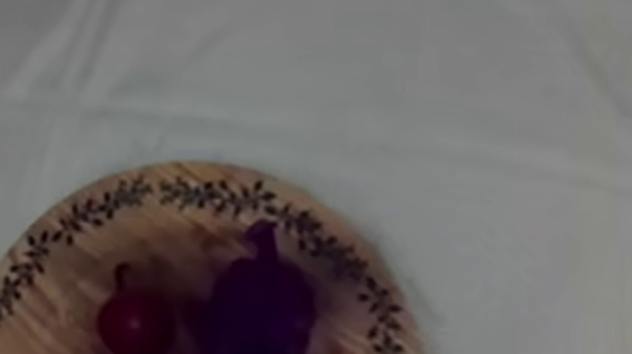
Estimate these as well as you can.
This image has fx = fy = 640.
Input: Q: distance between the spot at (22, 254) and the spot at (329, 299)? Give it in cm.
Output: Roughly 20.7 centimetres.
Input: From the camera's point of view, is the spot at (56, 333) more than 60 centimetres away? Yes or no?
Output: No
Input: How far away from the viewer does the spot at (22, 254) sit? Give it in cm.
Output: Looks like 39.3 centimetres.
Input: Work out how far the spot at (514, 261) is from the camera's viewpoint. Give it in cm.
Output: Approximately 40.8 centimetres.
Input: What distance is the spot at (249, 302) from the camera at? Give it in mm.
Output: The depth is 344 millimetres.
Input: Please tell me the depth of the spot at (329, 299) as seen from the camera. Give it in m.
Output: The camera is 0.387 metres from the spot at (329, 299).
